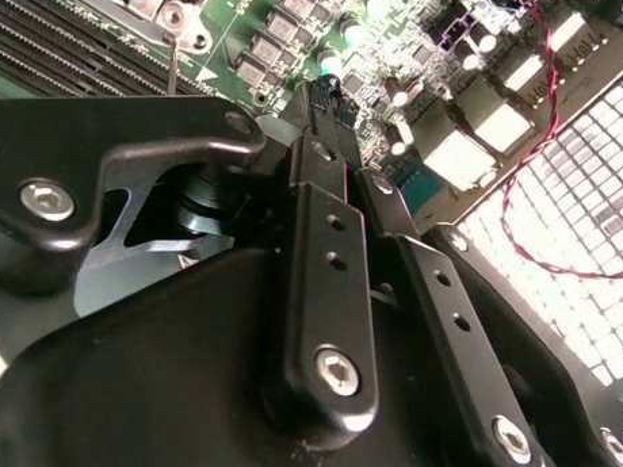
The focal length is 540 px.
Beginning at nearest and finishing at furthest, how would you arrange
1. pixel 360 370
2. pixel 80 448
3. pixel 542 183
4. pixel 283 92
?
pixel 80 448, pixel 360 370, pixel 542 183, pixel 283 92

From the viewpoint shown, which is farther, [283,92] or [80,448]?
[283,92]

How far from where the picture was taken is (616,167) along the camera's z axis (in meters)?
0.17

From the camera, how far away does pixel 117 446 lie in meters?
0.06

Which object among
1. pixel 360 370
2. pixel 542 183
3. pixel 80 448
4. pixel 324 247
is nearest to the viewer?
pixel 80 448

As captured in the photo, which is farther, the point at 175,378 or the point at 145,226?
the point at 145,226

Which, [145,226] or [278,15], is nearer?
[145,226]

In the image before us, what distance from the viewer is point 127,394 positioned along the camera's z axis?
60 mm

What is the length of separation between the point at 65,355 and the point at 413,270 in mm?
65

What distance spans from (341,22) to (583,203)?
103mm

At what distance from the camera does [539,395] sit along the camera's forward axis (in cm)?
10.5

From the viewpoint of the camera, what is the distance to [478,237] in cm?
20.3

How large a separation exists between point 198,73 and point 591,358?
0.16 metres

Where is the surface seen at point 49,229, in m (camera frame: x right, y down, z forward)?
(-0.036, -0.001, 0.071)

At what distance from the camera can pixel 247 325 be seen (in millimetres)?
80

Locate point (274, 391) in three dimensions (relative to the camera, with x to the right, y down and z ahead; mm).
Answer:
(-5, 20, 68)

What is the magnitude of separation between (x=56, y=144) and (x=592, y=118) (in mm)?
170

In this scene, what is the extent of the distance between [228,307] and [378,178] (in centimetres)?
7.6

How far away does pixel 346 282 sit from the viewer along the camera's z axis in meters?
0.09

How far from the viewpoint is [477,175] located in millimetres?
209

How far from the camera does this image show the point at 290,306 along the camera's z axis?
0.08 m

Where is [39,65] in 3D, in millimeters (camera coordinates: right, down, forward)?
(-103, -64, 198)
